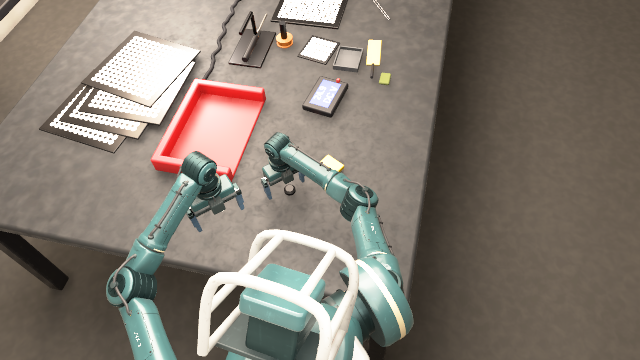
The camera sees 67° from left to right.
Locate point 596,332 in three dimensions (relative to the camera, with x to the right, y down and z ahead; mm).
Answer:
(1140, 629, 2009)

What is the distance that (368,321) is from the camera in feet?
3.145

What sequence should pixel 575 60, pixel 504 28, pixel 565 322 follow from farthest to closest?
pixel 504 28 → pixel 575 60 → pixel 565 322

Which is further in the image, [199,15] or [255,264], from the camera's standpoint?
[199,15]

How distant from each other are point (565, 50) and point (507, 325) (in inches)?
71.95

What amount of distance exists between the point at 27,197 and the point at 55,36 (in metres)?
2.131

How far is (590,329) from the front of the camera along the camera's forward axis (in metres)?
2.017

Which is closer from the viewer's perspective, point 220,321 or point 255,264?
point 255,264

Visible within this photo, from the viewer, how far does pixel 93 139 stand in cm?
175.9

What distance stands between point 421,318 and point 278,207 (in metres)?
0.917

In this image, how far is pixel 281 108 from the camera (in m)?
1.810

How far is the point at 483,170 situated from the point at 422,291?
0.752m

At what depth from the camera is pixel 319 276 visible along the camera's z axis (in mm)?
709

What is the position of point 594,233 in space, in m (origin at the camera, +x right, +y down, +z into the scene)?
(1.276, 0.249, 2.265)

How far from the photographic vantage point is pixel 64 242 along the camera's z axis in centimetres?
155.3

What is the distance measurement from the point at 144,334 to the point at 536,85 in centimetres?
259.2

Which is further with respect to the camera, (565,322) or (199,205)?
(565,322)

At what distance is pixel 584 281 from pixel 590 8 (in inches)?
78.18

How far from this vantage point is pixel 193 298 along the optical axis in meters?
2.184

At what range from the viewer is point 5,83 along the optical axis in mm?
3067

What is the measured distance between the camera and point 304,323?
0.693 meters

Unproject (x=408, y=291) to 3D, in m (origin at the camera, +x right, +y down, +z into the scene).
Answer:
(0.251, 0.316, 1.382)

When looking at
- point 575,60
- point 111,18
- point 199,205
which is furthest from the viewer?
point 575,60
